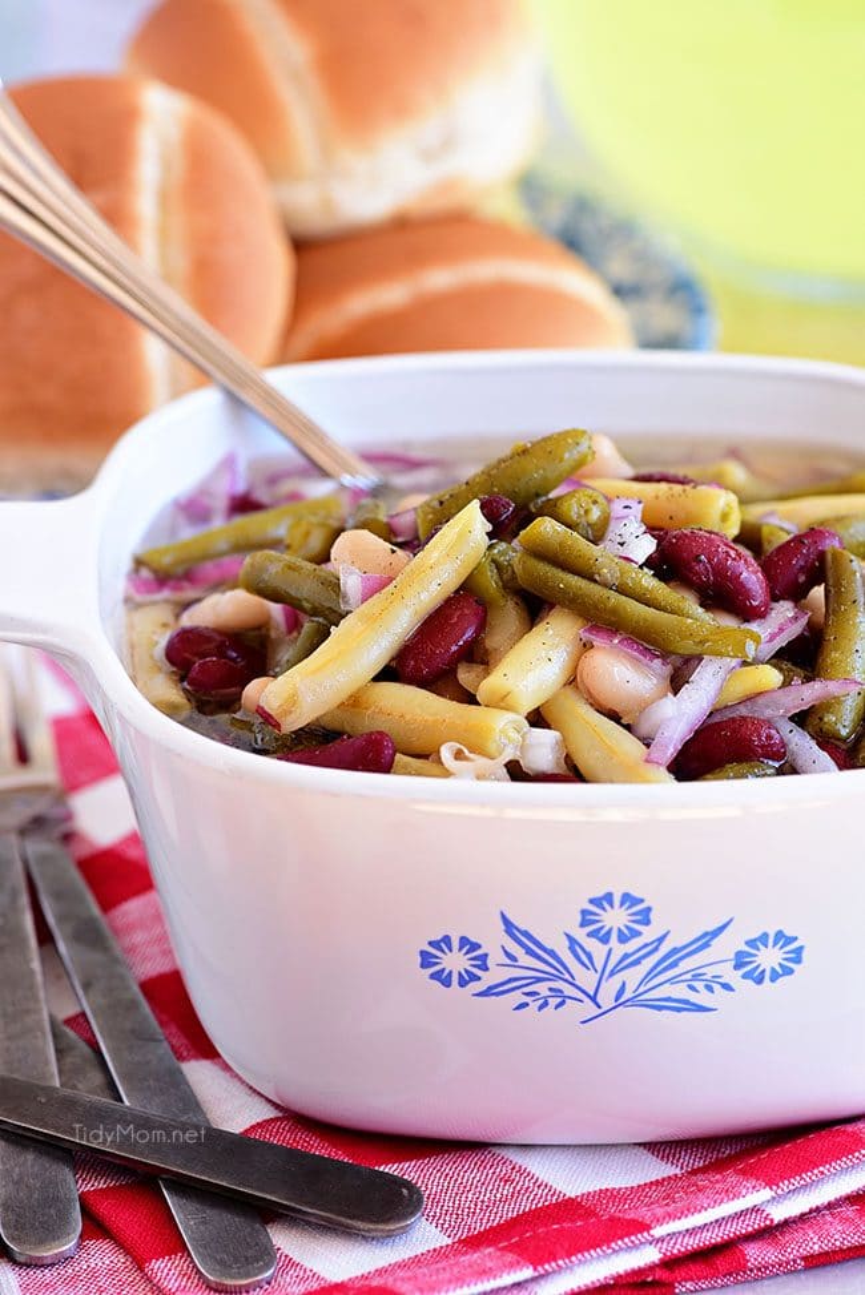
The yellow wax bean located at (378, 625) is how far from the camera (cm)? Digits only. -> 40.1
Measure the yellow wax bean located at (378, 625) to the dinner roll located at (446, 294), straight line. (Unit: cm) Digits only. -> 32.4
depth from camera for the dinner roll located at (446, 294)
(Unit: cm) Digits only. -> 71.0
